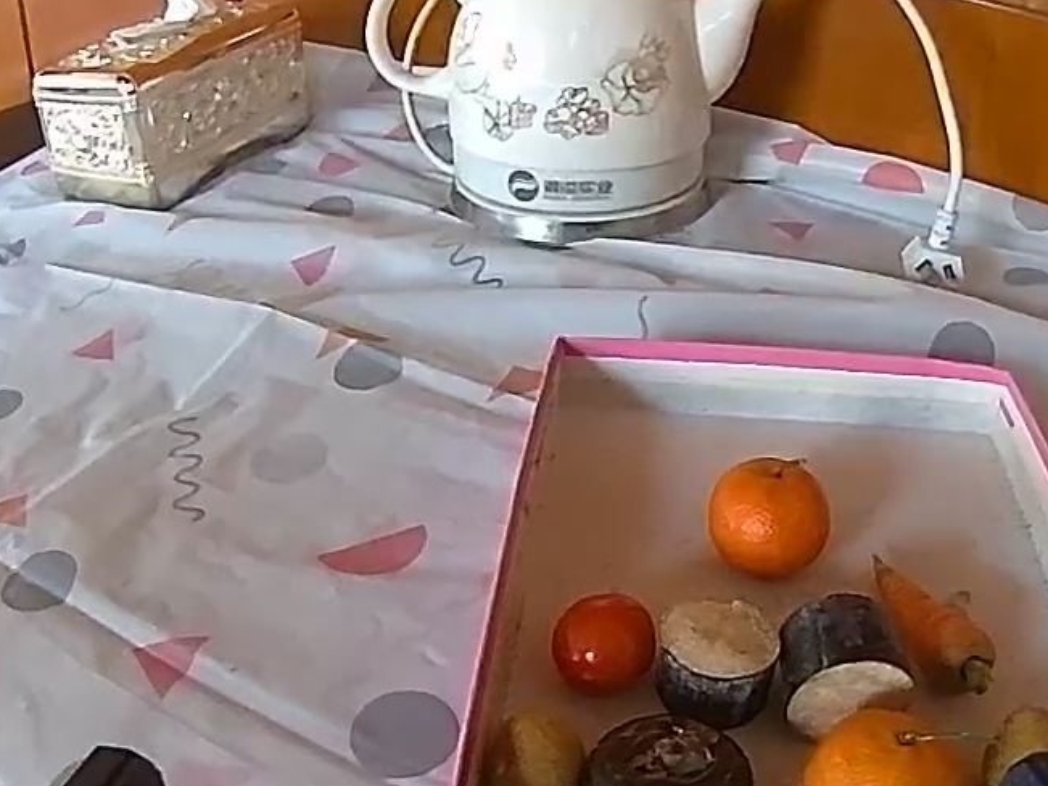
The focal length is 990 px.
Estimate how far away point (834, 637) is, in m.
0.259
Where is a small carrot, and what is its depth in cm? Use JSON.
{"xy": [932, 624], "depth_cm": 28.0}
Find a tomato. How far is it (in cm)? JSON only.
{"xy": [602, 643], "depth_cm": 27.1}
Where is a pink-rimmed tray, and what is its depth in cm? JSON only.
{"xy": [797, 372], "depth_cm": 38.7}
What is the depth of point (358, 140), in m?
0.657
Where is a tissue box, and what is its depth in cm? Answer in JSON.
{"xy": [179, 105], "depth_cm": 57.2}
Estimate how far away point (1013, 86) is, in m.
0.521
